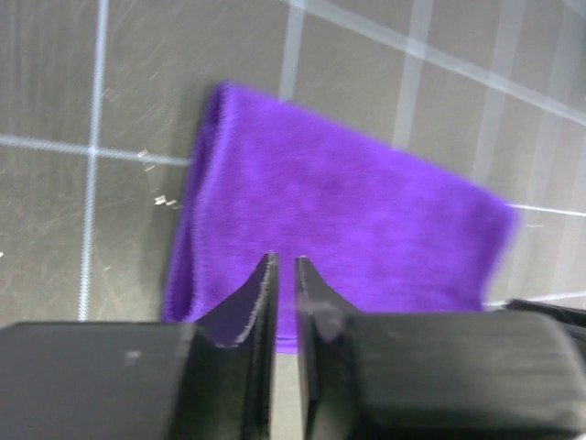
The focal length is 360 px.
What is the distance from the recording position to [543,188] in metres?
0.404

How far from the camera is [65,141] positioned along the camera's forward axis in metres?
0.176

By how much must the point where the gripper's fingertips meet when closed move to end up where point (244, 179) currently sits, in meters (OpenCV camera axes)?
(-0.026, -0.043, 0.063)

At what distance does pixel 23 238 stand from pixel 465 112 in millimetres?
337

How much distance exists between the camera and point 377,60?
0.857 feet

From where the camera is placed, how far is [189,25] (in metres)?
0.195

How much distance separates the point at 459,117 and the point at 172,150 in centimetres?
24.7

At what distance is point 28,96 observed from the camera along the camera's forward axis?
0.546 feet

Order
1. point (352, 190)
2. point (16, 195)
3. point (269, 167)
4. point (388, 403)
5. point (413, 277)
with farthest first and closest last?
point (413, 277), point (352, 190), point (269, 167), point (16, 195), point (388, 403)

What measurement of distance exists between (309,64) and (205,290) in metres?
0.158

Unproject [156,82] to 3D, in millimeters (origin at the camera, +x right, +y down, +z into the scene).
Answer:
(-74, -75, 192)

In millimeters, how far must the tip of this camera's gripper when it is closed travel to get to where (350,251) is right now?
127

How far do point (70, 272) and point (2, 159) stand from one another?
62mm

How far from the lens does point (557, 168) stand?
412 millimetres

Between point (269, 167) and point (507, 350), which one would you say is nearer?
point (507, 350)

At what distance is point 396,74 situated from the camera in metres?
0.272

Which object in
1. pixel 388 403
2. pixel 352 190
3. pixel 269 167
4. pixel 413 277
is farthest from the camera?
pixel 413 277

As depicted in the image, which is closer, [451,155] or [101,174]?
[101,174]

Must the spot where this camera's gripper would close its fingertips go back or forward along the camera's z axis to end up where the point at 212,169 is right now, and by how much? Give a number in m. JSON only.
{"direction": "forward", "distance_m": 0.052}

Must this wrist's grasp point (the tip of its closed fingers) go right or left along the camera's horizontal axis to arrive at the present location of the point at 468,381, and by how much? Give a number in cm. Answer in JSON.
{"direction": "right", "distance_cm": 1.8}

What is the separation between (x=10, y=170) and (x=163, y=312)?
4.22 inches

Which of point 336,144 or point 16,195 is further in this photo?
point 336,144

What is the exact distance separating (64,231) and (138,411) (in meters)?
0.186

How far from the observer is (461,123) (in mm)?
317

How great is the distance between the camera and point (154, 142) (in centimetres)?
19.7

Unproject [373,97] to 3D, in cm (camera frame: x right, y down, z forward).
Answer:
(5.8, -9.2, 26.5)

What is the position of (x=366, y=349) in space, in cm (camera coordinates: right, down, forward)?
(0.7, 1.2, 3.3)
